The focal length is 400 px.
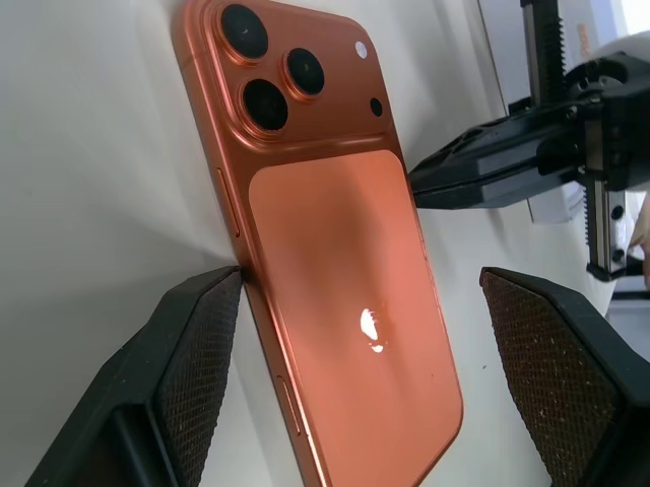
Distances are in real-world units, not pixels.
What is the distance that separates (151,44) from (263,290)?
66 mm

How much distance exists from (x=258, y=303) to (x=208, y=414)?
0.100 ft

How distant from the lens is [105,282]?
0.270ft

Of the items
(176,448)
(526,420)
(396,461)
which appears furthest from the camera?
(396,461)

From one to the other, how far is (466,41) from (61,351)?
0.244m

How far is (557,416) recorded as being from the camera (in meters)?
0.070

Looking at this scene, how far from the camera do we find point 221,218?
103mm

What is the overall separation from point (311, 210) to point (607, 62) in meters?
0.135

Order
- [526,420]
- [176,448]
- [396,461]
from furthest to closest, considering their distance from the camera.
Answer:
[396,461] → [526,420] → [176,448]

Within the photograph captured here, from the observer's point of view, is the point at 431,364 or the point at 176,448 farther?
the point at 431,364

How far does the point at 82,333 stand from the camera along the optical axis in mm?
79

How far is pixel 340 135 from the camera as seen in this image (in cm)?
11.6

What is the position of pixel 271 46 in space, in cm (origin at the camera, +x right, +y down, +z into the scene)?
(-1.4, -5.0, 10.0)

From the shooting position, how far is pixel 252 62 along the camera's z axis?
0.312 ft

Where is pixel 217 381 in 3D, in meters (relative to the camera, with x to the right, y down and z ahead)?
(-0.022, 0.028, 0.081)

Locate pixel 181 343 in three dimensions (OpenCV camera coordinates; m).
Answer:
(-0.023, 0.016, 0.064)

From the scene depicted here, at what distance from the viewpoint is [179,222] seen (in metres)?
0.096

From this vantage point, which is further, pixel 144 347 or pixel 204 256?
pixel 204 256

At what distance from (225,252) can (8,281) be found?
45mm

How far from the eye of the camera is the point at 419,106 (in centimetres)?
18.3

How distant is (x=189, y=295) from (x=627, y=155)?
0.494 ft

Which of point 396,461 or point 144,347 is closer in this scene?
point 144,347

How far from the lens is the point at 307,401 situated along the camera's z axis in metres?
0.099
